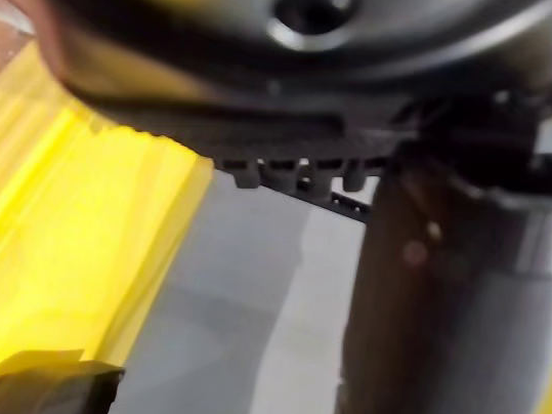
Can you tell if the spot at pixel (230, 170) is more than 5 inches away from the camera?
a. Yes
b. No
b

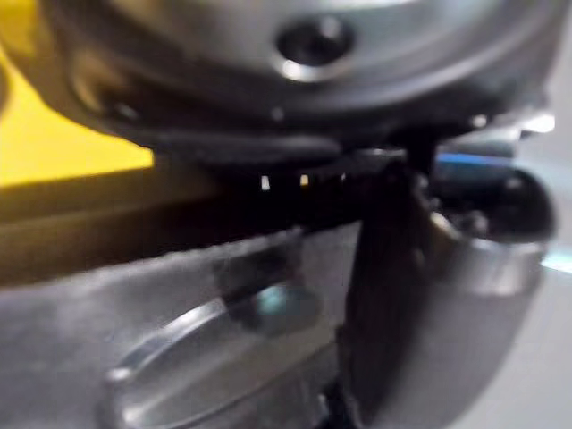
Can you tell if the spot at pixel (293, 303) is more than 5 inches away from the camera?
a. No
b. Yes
a

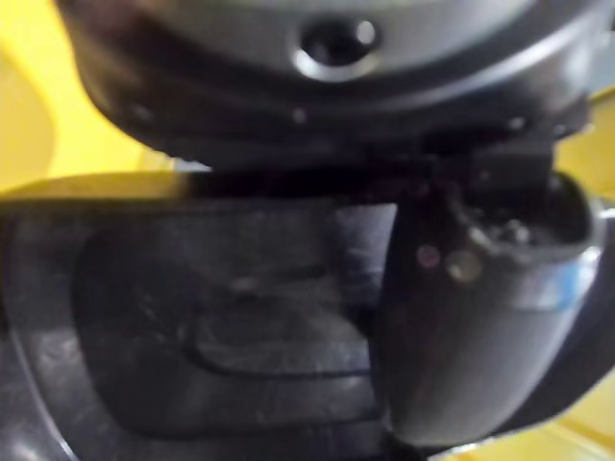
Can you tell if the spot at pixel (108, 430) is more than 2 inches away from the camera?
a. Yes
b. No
a

